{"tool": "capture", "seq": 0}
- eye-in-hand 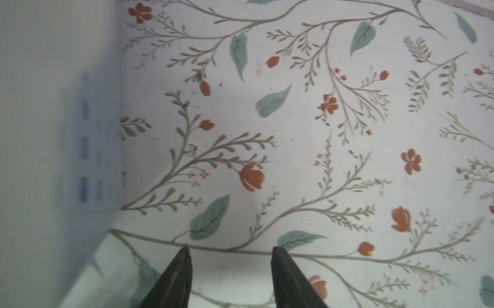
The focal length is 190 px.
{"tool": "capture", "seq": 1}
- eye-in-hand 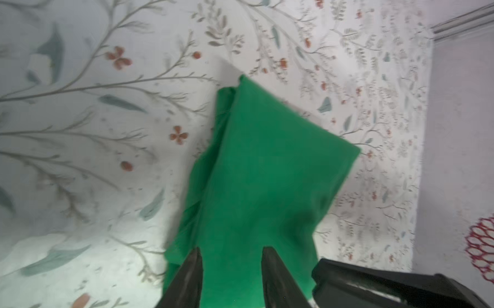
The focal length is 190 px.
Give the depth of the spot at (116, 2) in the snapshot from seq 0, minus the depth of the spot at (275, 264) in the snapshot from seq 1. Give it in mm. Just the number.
46
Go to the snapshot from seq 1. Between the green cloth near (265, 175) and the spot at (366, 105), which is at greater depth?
spot at (366, 105)
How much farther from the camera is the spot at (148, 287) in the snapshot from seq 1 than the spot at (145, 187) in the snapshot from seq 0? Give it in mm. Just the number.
27
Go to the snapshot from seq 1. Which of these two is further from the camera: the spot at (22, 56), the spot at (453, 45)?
spot at (453, 45)
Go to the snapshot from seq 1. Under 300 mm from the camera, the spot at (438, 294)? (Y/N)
Y
